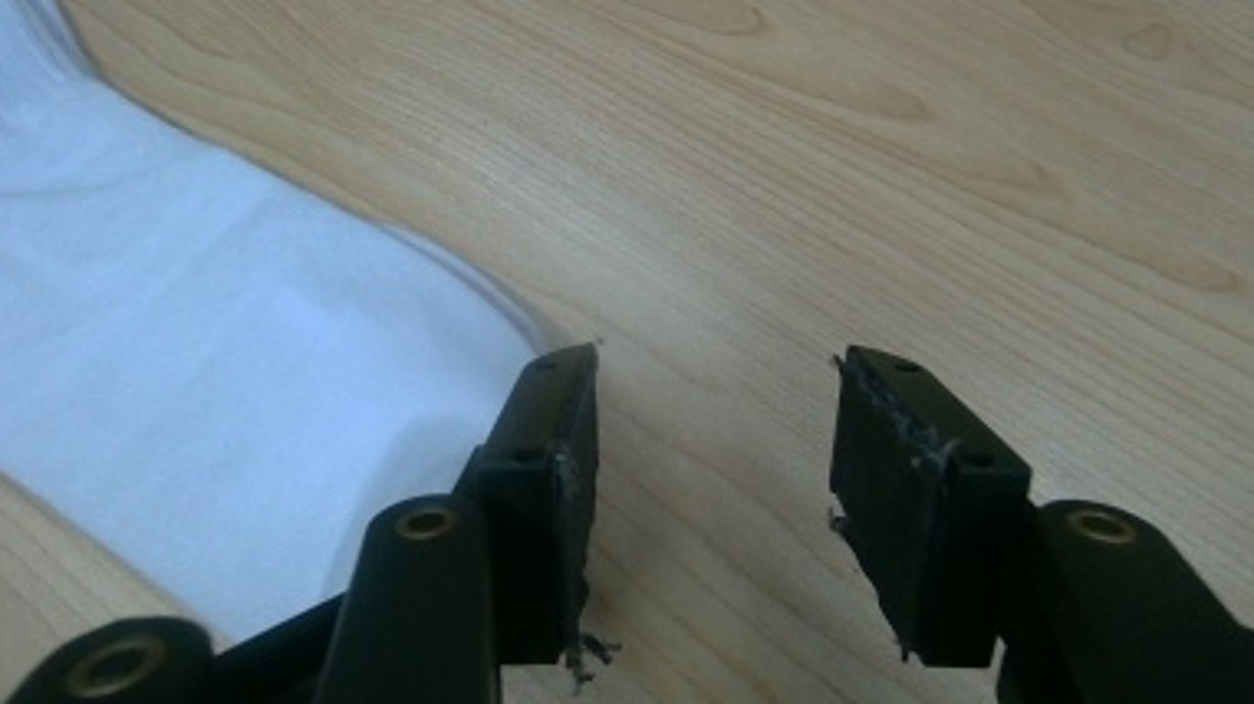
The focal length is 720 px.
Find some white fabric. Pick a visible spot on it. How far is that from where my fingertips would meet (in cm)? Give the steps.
Where the fingertips would meet: pixel (703, 416), depth ≈ 11.2 cm
White fabric: pixel (238, 363), depth ≈ 15.9 cm
Ahead = object depth − fingertip depth = 15.9 − 11.2 = 4.7 cm
Right of the fingertips ≈ -10.0 cm
Down from the fingertips ≈ -0.9 cm
Distance = √(ahead² + right² + down²) = √(4.7² + (-10.0)² + (-0.9)²) = 11.1 cm
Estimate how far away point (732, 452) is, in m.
0.16
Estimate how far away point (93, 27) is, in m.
0.19
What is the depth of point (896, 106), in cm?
18.8
